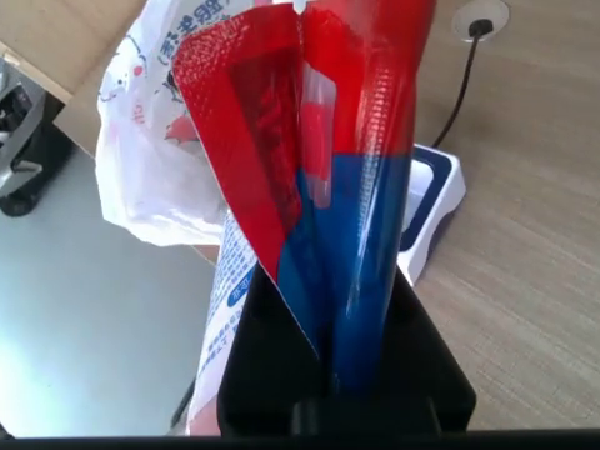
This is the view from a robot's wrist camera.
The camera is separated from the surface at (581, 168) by 37 centimetres.
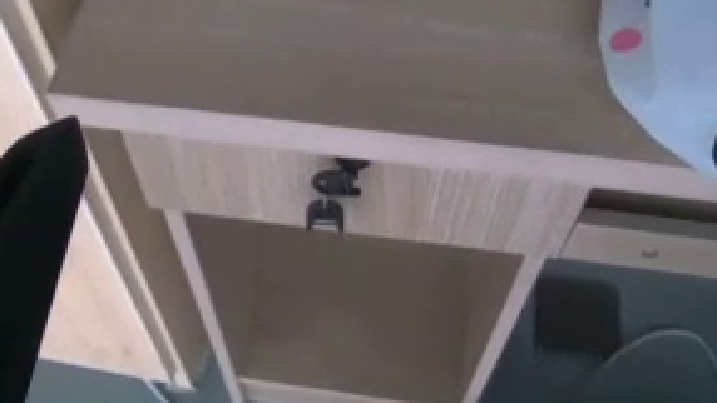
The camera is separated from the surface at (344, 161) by 49 centimetres.
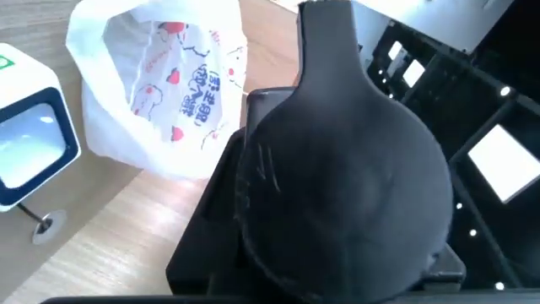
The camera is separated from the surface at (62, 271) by 46 centimetres.
